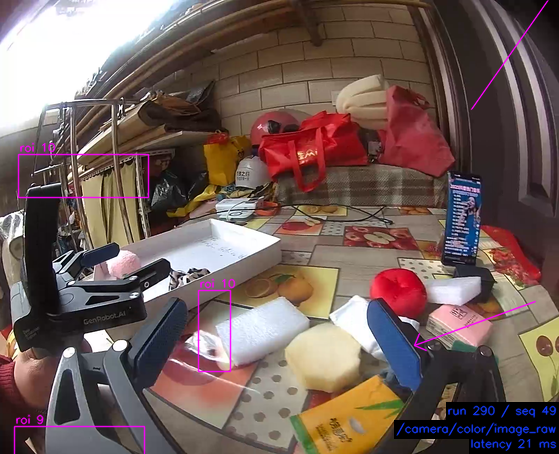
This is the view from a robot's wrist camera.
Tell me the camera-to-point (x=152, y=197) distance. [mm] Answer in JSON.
{"value_mm": 1029}

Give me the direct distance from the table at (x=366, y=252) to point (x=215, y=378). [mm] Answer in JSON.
{"value_mm": 324}

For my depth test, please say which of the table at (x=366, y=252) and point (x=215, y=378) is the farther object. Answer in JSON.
{"value": "table at (x=366, y=252)"}

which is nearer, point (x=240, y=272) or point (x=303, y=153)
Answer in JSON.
{"value": "point (x=240, y=272)"}

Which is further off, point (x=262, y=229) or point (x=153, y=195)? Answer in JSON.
{"value": "point (x=153, y=195)"}

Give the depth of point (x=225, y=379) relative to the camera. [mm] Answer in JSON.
{"value_mm": 163}

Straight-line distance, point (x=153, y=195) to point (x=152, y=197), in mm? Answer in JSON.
{"value_mm": 15}

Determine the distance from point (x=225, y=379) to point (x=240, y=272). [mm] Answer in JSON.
{"value_mm": 163}

